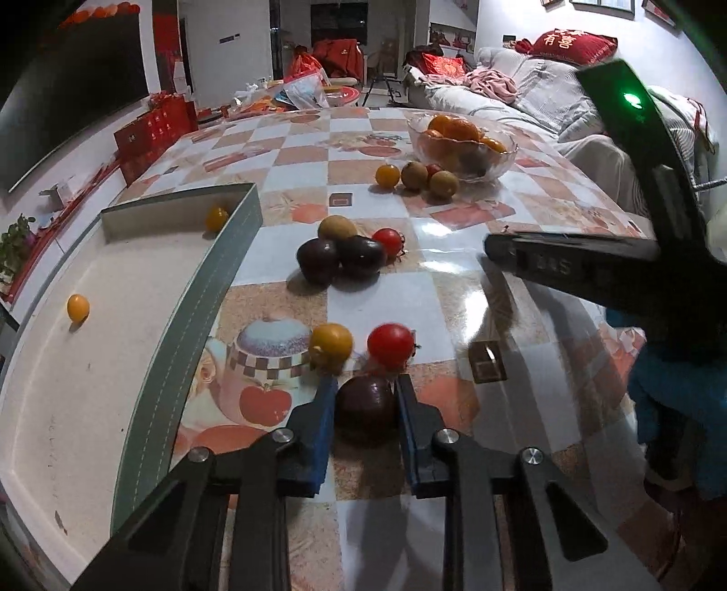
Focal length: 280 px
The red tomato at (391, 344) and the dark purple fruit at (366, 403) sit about 3 cm from each other.
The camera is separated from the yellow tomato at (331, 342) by 12 cm.
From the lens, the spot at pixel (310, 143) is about 33 cm away.
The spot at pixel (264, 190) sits 25 cm from the camera.
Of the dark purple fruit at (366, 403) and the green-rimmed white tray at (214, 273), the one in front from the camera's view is the dark purple fruit.
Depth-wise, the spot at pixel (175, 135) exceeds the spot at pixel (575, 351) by 148 cm.
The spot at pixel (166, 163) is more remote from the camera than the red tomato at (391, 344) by 21 cm.
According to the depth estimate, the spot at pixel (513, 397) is 13 cm from the camera.
